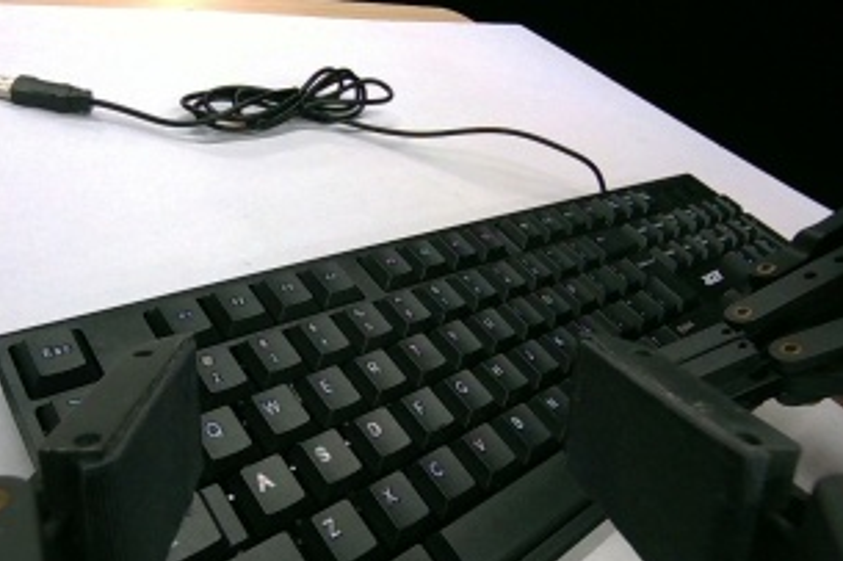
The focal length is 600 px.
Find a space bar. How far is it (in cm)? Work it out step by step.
Location: (476, 545)
Edge pixels: (491, 498), (526, 547)
Size in pixels = √((526 - 491)² + (547 - 498)²) = 60 px
Real size ≈ 1.6 cm
Distance = focal length × real size / size in pixels = 600 × 1.6 / 60 = 16.0 cm
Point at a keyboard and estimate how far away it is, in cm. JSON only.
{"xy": [388, 504], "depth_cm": 15.9}
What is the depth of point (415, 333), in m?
0.214
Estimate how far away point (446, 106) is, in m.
0.417
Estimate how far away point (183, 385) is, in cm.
9.5
